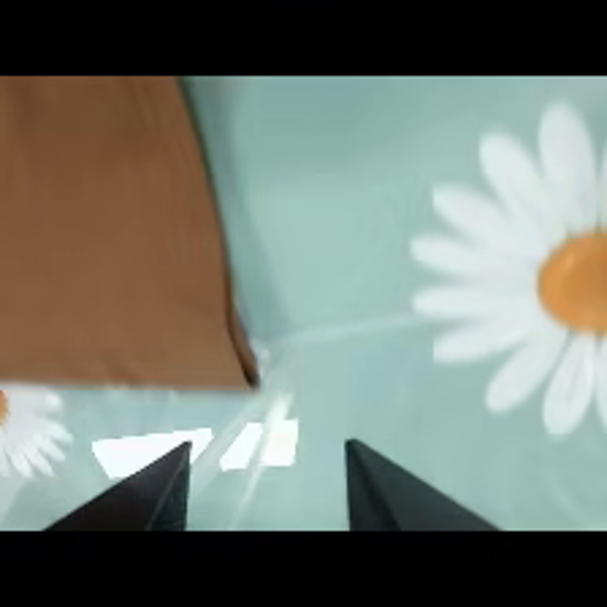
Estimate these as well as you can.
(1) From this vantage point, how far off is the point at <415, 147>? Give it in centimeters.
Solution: Approximately 21.1 cm
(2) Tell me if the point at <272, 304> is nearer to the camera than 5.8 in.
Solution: No
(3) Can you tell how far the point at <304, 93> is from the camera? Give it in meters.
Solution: Approximately 0.218 m
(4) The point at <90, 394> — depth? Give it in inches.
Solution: Approximately 13.4 in
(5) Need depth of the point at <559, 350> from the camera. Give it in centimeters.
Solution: Approximately 22.5 cm
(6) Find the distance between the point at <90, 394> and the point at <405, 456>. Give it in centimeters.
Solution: Approximately 17.1 cm
